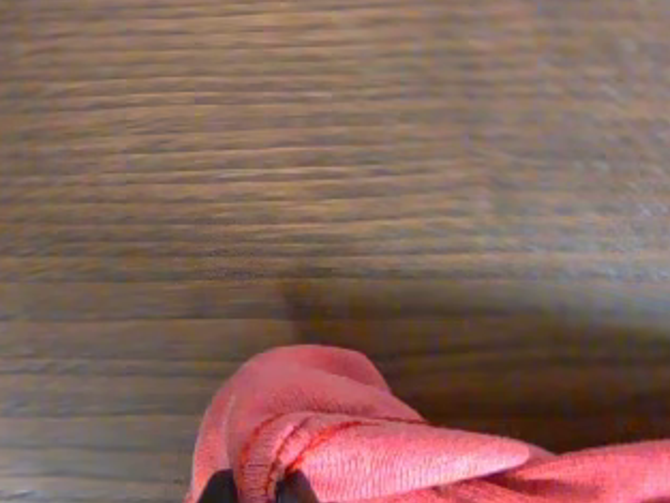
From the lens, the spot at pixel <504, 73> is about 0.129 metres away.
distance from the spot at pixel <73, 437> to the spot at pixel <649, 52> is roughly 0.128 metres
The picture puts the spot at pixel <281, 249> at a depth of 0.128 metres.
